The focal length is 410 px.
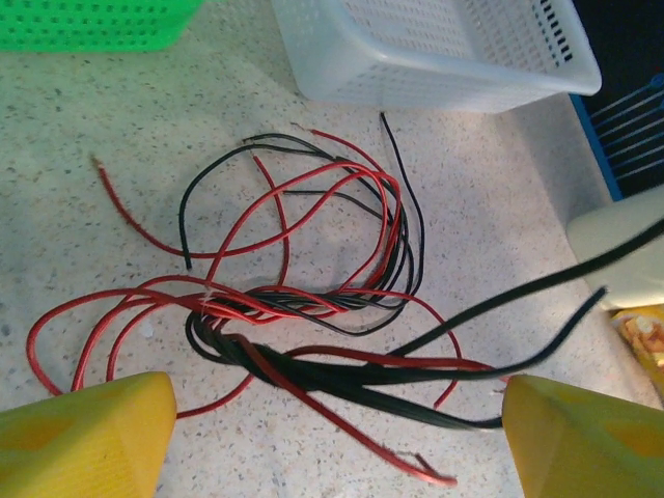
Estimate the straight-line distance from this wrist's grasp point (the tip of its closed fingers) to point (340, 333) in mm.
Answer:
196

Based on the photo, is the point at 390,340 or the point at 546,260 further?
the point at 546,260

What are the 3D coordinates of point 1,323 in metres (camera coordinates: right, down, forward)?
(-0.161, 0.037, 0.195)

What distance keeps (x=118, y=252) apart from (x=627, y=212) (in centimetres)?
49.3

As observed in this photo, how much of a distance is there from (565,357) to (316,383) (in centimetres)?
38.4

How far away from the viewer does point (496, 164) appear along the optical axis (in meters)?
0.458

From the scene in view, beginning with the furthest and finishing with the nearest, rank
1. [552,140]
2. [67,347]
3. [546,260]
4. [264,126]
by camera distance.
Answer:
[552,140], [546,260], [264,126], [67,347]

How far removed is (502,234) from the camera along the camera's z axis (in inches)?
16.74

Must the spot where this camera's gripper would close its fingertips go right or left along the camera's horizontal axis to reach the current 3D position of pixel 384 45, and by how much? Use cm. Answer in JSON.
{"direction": "right", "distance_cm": 3.0}

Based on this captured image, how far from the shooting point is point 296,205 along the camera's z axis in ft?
0.995

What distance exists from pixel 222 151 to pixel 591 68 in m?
0.384

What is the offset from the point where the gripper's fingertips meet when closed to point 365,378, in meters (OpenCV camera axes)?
(0.010, 0.009, 0.040)

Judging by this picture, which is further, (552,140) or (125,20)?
(552,140)

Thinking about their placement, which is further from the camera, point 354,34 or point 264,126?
point 264,126

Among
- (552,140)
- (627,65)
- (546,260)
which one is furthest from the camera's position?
(627,65)

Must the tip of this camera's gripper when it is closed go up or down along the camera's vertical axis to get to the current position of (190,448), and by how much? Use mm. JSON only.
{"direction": "down", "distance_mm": 76}

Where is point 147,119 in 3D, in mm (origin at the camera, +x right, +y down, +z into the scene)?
(-121, -85, 264)

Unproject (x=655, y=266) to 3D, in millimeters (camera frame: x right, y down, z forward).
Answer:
(341, 19, 421)

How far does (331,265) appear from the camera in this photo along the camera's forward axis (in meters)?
0.304

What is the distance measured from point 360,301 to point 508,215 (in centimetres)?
23.5

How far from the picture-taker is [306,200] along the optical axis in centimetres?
30.9

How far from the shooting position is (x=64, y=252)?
0.217 m

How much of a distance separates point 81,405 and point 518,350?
0.388m

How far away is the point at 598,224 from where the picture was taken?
462mm

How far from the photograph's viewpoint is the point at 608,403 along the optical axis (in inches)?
2.93

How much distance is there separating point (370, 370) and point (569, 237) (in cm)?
45.4

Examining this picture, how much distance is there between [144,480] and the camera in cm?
8.1
